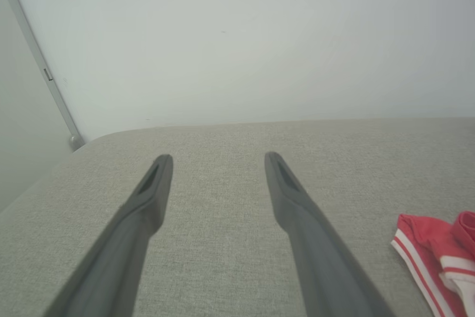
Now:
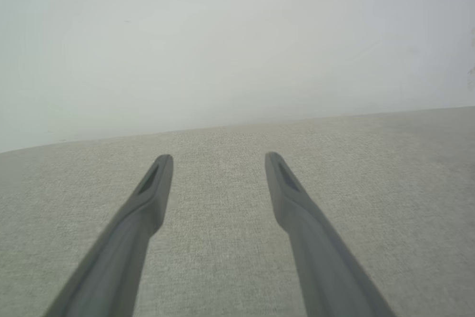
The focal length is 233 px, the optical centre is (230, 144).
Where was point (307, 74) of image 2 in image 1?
[380, 77]
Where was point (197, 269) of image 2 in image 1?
hidden
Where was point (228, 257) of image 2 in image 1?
[321, 205]
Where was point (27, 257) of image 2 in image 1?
[178, 193]
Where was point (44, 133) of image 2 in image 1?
[145, 121]
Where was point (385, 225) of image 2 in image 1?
[451, 198]
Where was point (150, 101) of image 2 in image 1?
[233, 98]
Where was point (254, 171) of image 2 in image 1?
[335, 153]
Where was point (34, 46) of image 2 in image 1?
[148, 51]
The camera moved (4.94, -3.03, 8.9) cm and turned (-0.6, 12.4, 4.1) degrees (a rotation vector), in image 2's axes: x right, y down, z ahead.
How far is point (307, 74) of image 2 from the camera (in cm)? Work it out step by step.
In image 1: (380, 77)
Lens distortion: small
With the camera's turn undone = (380, 77) rotated by (0.6, -12.4, -4.1) degrees = (312, 73)
Disparity in x = 312 - 307 = 5 px, too small to triangulate
Depth ~ 56.2 cm
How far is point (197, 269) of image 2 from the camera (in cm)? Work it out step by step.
In image 1: hidden, so can't triangulate
Depth ~ 17.8 cm
